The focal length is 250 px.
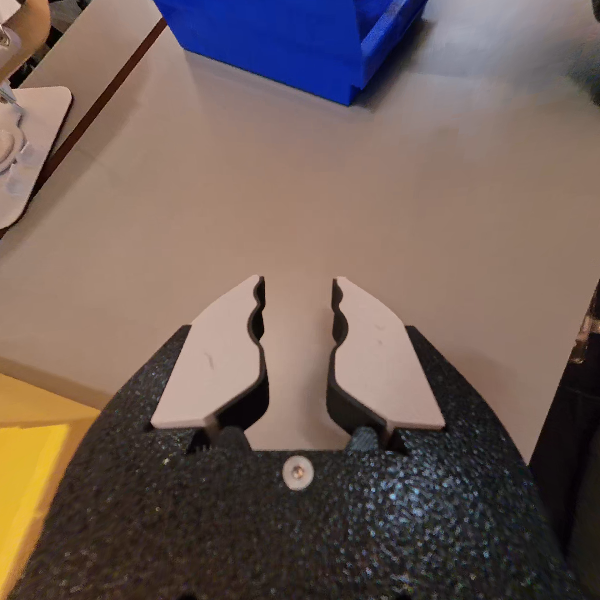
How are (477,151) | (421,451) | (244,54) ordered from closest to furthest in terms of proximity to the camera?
(421,451) → (477,151) → (244,54)

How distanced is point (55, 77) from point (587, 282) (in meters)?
0.697

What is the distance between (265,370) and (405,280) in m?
0.186

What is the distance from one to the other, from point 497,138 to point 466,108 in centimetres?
4.6

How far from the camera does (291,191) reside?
266 mm

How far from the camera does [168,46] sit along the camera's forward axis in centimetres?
35.3

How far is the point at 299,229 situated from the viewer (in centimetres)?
25.3

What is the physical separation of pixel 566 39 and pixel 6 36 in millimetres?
541

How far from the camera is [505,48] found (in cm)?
26.5

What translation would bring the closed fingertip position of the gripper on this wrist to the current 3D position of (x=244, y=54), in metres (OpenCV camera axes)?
(-0.063, -0.275, 0.149)

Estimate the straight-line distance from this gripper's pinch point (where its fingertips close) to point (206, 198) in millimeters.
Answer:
201

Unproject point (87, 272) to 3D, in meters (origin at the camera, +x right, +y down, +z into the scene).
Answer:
(-0.238, -0.031, 0.281)

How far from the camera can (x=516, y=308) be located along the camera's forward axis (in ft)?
0.671

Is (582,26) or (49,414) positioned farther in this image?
(582,26)

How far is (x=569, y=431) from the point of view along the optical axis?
0.667ft

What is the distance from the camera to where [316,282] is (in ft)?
0.778

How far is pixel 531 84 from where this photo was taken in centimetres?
25.0

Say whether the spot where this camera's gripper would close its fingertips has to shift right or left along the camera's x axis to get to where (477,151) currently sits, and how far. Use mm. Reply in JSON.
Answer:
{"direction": "right", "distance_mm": 171}

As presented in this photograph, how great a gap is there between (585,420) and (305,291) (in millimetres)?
251

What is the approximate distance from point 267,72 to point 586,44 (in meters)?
0.326

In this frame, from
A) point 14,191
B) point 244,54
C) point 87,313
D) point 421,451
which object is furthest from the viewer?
point 14,191

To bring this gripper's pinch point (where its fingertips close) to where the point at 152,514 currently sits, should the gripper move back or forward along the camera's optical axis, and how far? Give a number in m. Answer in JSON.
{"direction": "back", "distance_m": 0.100}

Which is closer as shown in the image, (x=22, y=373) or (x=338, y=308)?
(x=338, y=308)

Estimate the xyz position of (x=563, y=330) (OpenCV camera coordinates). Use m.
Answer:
(0.204, 0.024, 0.195)

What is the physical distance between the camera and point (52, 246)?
0.298 meters

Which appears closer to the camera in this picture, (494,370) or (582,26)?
(494,370)

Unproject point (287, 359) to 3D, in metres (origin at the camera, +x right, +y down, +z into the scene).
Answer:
(-0.011, 0.053, 0.224)
